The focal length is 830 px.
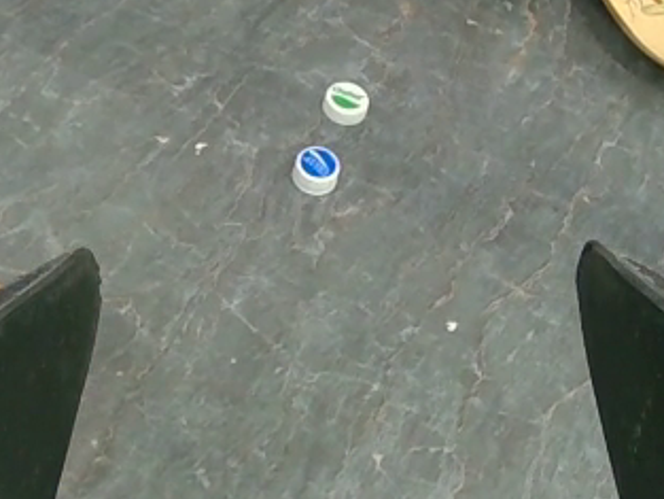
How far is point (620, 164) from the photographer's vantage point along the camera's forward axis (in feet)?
2.040

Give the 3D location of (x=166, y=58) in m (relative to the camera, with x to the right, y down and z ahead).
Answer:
(-0.120, -0.139, 0.595)

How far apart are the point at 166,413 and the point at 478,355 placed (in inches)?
7.38

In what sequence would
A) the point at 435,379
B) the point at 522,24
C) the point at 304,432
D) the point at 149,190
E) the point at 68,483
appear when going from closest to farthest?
the point at 68,483 < the point at 304,432 < the point at 435,379 < the point at 149,190 < the point at 522,24

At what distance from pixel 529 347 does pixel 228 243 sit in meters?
0.198

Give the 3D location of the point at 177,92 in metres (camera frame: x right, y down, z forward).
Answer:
(-0.109, -0.111, 0.579)

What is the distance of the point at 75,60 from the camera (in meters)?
0.577

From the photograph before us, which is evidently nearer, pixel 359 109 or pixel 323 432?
pixel 323 432

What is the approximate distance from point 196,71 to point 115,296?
189 millimetres

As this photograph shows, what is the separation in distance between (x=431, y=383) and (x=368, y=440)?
0.175ft

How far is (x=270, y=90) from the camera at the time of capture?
23.49 inches

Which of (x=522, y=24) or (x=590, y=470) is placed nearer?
(x=590, y=470)

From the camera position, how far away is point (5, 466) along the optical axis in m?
0.112

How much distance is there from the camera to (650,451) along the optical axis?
0.118 meters

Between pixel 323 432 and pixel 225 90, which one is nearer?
pixel 323 432

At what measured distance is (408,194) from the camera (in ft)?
1.870

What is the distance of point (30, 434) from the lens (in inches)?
4.73

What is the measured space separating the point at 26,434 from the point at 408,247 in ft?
1.434

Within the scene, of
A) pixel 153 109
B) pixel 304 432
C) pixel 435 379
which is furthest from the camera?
pixel 153 109

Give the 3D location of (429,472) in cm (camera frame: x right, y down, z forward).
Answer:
(5.4, 12.1, 46.9)

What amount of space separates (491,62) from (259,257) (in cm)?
26.9

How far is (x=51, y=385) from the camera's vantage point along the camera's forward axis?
0.128 meters

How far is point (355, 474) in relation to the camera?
0.461m
